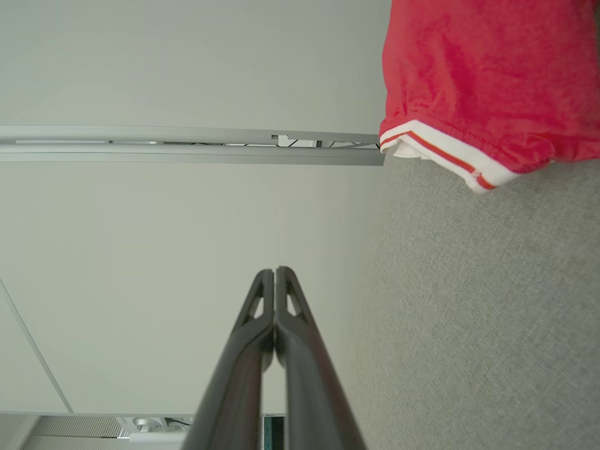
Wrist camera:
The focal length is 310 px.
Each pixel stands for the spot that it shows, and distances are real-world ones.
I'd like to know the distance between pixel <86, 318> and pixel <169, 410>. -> 46.2 cm
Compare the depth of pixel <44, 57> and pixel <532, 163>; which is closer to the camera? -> pixel <532, 163>
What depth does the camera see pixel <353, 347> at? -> 47.9 cm
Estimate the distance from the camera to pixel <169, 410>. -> 101.5 cm
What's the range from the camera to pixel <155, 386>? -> 96.9 cm
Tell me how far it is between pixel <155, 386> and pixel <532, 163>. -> 116.9 cm
